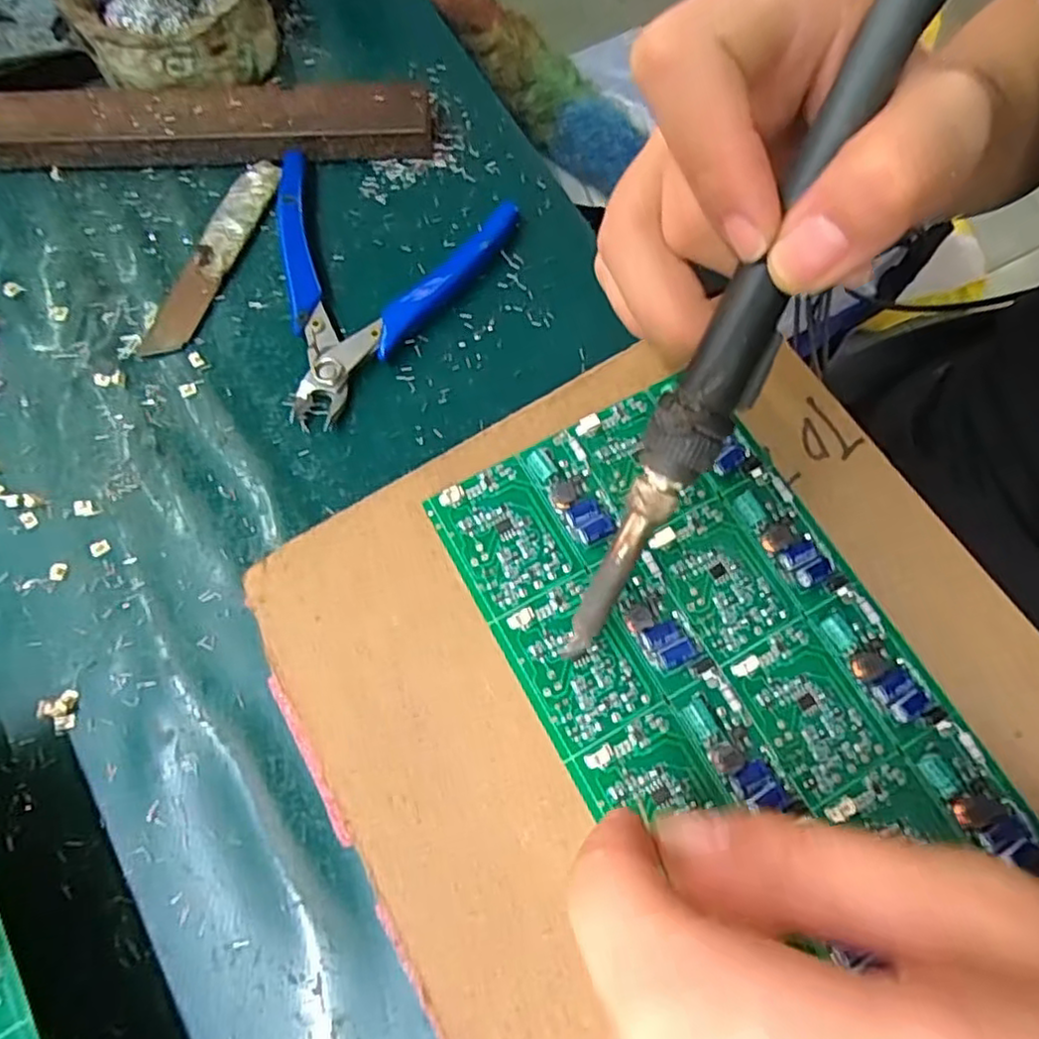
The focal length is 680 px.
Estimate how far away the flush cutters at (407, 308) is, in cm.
27.9
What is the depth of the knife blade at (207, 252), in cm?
28.6
